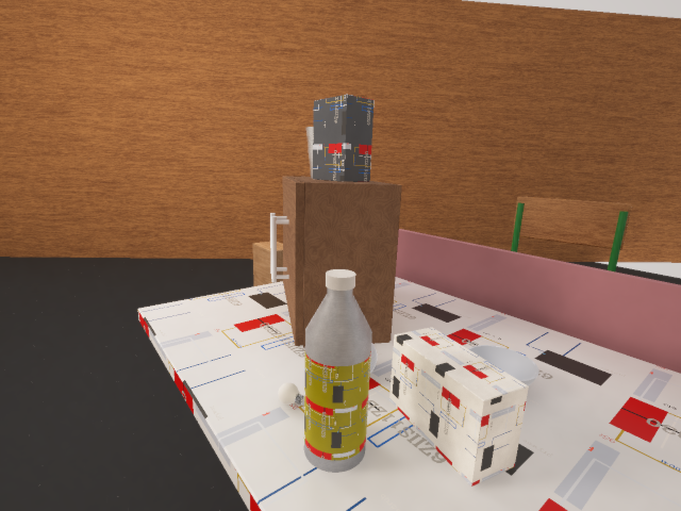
Find the depth of the spot at pixel <267, 411>.
A: 0.234 meters
B: 0.465 meters
C: 0.118 meters
B
Estimate how far the bottle at pixel <336, 378> lies from the box at pixel <343, 138> in the physical scene.
A: 0.196 meters
B: 0.296 meters
C: 0.676 meters
D: 0.448 meters
D
How much distance separates the camera from the box at pixel <343, 138>?
A: 0.096 meters
B: 0.344 meters
C: 0.182 meters
D: 0.651 meters
D
depth from camera for the bulb at pixel <289, 394>
A: 0.664 meters
B: 0.468 meters
B
How far does the bottle at pixel <336, 378> lie from the point of view of this shot?
A: 0.185 meters
B: 0.098 meters
C: 0.349 meters
D: 0.052 meters
C
